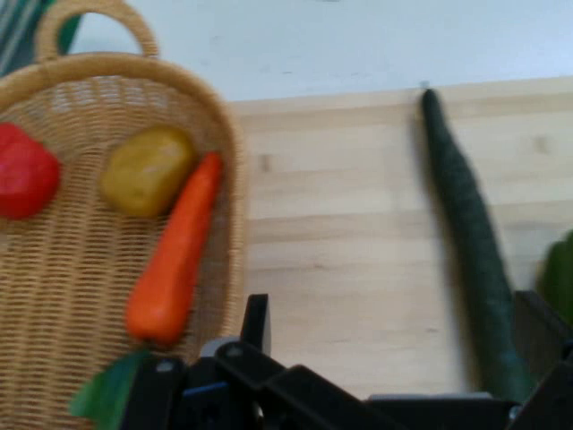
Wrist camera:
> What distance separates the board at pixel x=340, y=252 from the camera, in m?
0.449 meters.
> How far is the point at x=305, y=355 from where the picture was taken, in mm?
408 millimeters.
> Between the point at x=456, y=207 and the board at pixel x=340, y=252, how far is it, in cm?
9.9 centimeters.
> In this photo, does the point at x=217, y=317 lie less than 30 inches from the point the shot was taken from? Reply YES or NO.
YES.
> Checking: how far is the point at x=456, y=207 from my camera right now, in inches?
17.0 inches.
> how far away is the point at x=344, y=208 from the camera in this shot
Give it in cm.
47.0 centimeters.
